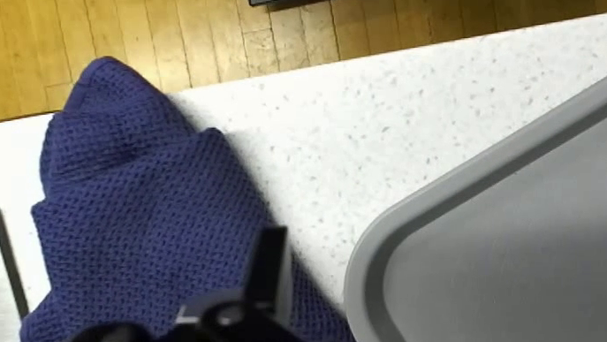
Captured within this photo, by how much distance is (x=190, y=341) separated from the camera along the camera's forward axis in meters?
0.11

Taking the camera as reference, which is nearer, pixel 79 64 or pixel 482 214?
pixel 482 214

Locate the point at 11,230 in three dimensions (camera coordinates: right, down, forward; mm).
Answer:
(-172, 35, 392)

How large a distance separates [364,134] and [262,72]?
2.990 ft

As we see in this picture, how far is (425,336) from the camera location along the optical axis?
1.168 ft

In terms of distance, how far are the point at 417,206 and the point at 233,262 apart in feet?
0.33

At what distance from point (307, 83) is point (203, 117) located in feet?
0.20

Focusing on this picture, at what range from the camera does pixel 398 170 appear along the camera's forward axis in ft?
1.15

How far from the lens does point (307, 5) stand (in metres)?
1.21

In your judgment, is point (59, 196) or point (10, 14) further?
point (10, 14)

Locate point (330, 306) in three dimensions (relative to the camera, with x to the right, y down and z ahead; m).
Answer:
(0.015, 0.074, 0.352)

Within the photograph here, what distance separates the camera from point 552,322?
1.131ft

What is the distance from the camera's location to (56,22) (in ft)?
4.24

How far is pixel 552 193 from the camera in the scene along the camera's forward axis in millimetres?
337

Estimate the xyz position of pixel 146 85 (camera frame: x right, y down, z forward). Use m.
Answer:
(-0.084, -0.046, 0.351)

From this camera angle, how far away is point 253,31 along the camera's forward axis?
1234 mm

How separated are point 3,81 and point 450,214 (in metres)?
1.21

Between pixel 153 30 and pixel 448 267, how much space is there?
103.7 cm

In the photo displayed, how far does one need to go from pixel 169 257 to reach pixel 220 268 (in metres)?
0.03

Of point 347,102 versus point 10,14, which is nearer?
point 347,102

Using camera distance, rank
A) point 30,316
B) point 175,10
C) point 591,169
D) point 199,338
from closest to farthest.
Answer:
1. point 199,338
2. point 591,169
3. point 30,316
4. point 175,10

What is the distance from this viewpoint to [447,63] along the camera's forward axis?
34.1 centimetres

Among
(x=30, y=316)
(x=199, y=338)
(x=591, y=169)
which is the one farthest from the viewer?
(x=30, y=316)
